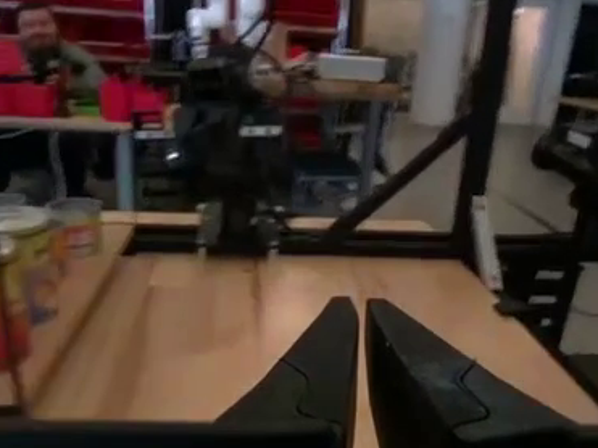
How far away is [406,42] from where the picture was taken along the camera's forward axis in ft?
17.039

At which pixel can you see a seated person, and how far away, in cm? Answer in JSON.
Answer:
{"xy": [44, 62], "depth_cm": 246.5}

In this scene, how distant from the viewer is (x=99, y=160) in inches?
119.77

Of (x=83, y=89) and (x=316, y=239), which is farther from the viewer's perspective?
(x=83, y=89)

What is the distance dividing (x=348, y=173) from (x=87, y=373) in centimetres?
238.4

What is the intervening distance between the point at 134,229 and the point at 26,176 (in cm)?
239.3

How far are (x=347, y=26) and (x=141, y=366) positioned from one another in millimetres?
4494

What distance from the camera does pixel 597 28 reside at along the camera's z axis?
5069 millimetres

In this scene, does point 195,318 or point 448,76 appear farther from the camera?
point 448,76

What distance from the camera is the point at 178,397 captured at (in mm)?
486

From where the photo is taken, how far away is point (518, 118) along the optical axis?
5.338m

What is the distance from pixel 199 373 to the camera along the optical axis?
0.524m

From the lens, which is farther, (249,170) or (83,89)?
(83,89)

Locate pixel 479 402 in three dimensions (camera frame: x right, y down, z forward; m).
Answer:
(0.022, 0.022, 0.062)

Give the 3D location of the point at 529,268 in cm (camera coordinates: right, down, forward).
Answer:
(39.5, 7.6, 87.2)

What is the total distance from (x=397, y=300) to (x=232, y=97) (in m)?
0.340

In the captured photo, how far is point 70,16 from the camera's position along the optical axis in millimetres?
3980

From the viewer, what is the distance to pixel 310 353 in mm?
78
